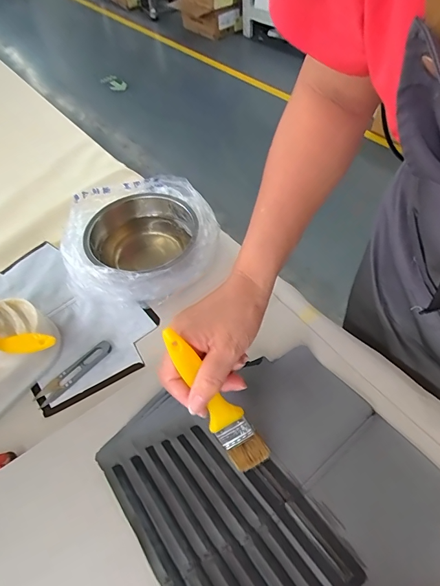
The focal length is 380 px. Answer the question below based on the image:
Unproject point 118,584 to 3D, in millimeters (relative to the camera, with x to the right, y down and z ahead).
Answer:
(-89, 256, 333)

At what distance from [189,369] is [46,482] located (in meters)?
0.205

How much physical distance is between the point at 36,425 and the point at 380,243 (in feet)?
1.587

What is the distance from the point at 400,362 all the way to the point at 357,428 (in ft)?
0.630

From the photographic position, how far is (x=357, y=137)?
0.371 metres

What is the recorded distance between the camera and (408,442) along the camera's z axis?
39.1 centimetres

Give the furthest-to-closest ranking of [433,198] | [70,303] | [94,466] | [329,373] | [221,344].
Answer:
1. [70,303]
2. [329,373]
3. [94,466]
4. [433,198]
5. [221,344]

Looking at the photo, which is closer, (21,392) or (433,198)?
(433,198)

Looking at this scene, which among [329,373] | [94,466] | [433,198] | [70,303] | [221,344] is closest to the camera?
[221,344]

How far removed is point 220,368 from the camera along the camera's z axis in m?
0.312

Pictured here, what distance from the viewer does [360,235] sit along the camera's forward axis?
1.376 meters

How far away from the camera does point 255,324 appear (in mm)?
331

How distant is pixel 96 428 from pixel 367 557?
0.289 m

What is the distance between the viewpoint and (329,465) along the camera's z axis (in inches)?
15.00

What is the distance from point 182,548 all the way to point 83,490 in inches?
4.47

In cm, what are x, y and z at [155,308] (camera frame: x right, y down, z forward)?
(-8.6, 2.0, 50.7)

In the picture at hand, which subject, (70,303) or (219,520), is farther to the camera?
(70,303)

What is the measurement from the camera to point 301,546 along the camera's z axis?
13.54 inches

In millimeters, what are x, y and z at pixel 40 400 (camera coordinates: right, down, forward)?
(-208, 124, 439)

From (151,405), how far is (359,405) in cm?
22.7

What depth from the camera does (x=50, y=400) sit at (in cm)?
43.9

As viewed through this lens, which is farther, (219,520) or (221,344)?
(219,520)

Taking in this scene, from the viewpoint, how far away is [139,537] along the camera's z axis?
0.356 meters
